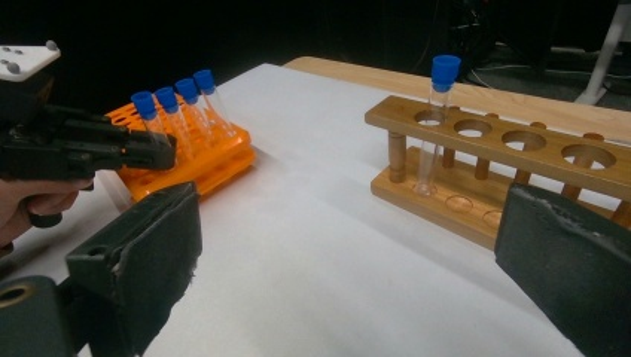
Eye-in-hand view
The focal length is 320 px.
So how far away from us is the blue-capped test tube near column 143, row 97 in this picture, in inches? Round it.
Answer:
11 in
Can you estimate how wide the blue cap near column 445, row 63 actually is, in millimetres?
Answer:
15 mm
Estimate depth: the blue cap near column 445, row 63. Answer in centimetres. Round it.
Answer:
20 cm
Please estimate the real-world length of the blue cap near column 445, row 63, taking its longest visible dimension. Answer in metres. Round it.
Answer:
0.02 m
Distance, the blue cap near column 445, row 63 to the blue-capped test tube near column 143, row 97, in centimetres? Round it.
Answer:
24 cm
